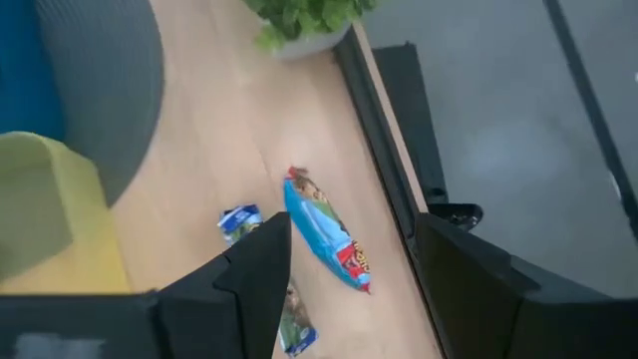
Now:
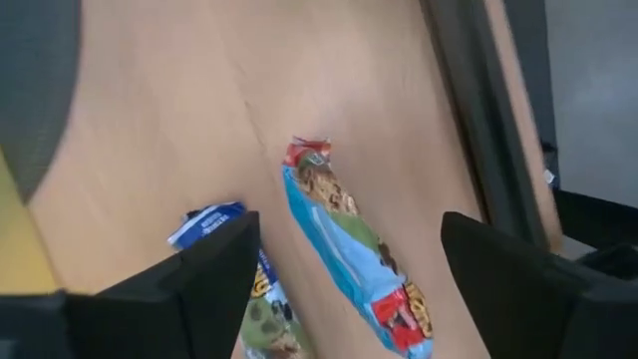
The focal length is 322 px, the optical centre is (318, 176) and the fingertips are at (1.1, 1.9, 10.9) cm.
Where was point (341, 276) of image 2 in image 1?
[319, 241]
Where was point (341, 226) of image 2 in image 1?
[320, 210]
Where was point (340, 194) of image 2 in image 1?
[318, 192]
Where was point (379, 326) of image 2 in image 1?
[341, 267]
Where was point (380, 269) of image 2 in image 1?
[341, 233]
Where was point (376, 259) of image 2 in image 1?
[338, 228]
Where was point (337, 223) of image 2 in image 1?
[318, 209]
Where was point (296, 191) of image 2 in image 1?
[292, 193]
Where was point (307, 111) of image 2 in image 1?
[294, 152]
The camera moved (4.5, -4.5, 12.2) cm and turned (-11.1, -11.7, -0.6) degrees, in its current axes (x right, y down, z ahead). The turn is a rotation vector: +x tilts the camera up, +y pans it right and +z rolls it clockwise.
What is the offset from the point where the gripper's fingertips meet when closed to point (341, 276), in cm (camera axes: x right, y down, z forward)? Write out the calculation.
Match in image 1: (319, 241)
Lens distortion: small
With the camera's turn undone = (319, 241) rotated by (11.1, 11.7, 0.6) degrees = (385, 179)
Parallax in y = 179 - 276 = -97 px
Pixels from centre = 179 - 176 = 3 px
Depth = (focal length · move down - pixels from centre · move ahead) / parallax = (322 · (-4.5) - 3 · 12.2) / (-97) = (-1449 - 36.6) / (-97) = -1485.6 / (-97) = 15.3 cm
Right of the camera = (x - centre x) · depth / focal length = (341 - 318) · 15.3 / 322 = 1.1 cm
Down from the camera = (y - centre y) · depth / focal length = (276 - 176) · 15.3 / 322 = 4.8 cm
Offset = (right, down, depth) - fingertips = (1.1, 4.8, 15.3) - (1.1, 1.9, 10.9) = (0.0, 2.9, 4.4) cm
Would the fingertips close on that exact spot? no
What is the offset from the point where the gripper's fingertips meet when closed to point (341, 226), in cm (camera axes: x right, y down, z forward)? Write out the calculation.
Match in image 1: (320, 210)
Lens distortion: small
With the camera's turn undone = (320, 210) rotated by (11.1, 11.7, 0.6) degrees = (387, 148)
Parallax in y = 148 - 226 = -78 px
Pixels from centre = 148 - 176 = -28 px
Depth = (focal length · move down - pixels from centre · move ahead) / parallax = (322 · (-4.5) - (-28) · 12.2) / (-78) = (-1449 - (-341.6)) / (-78) = -1107.4 / (-78) = 14.2 cm
Right of the camera = (x - centre x) · depth / focal length = (341 - 318) · 14.2 / 322 = 1.0 cm
Down from the camera = (y - centre y) · depth / focal length = (226 - 176) · 14.2 / 322 = 2.2 cm
Offset = (right, down, depth) - fingertips = (1.0, 2.2, 14.2) - (1.1, 1.9, 10.9) = (-0.1, 0.3, 3.3) cm
Would the fingertips close on that exact spot? no
